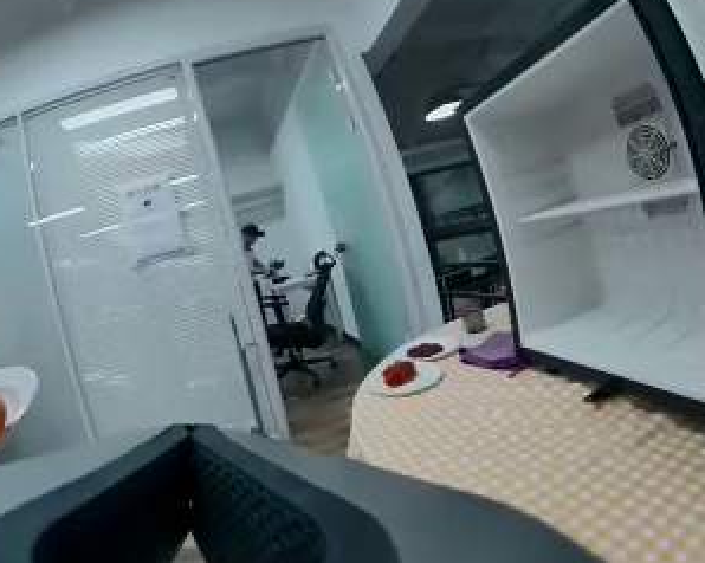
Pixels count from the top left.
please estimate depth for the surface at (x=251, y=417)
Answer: The surface at (x=251, y=417) sits about 174.6 centimeters away.
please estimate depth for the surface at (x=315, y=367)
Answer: The surface at (x=315, y=367) sits about 291.8 centimeters away.
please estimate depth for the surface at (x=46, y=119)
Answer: The surface at (x=46, y=119) sits about 131.6 centimeters away.
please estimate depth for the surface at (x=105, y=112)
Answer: The surface at (x=105, y=112) sits about 143.9 centimeters away.
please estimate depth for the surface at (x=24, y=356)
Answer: The surface at (x=24, y=356) sits about 130.9 centimeters away.
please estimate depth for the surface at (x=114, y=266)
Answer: The surface at (x=114, y=266) sits about 148.7 centimeters away.
